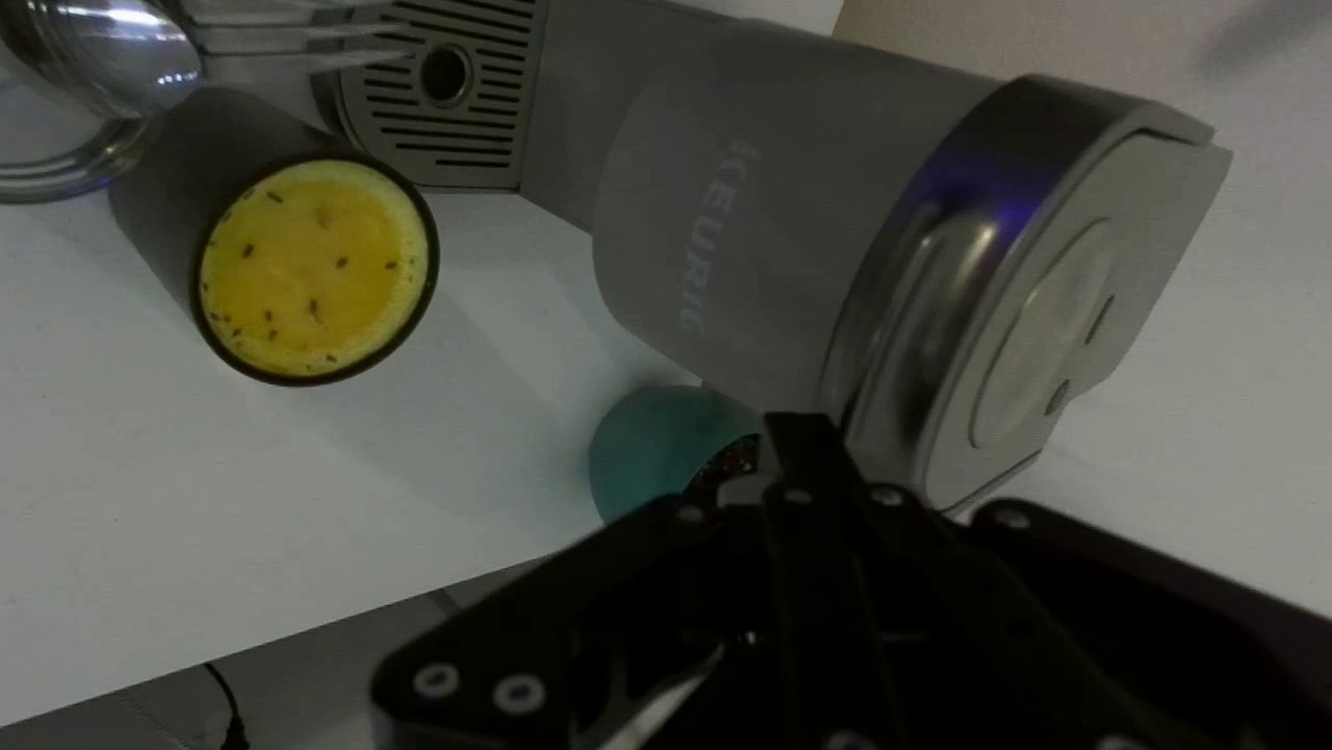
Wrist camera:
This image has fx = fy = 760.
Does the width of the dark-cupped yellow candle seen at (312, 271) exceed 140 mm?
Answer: No.
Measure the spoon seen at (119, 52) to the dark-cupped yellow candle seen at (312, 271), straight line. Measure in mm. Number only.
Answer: 115
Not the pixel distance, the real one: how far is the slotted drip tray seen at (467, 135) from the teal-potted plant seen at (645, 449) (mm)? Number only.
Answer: 272
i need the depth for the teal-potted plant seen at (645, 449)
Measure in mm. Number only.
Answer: 570
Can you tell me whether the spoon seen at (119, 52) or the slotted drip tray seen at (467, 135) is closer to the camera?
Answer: spoon
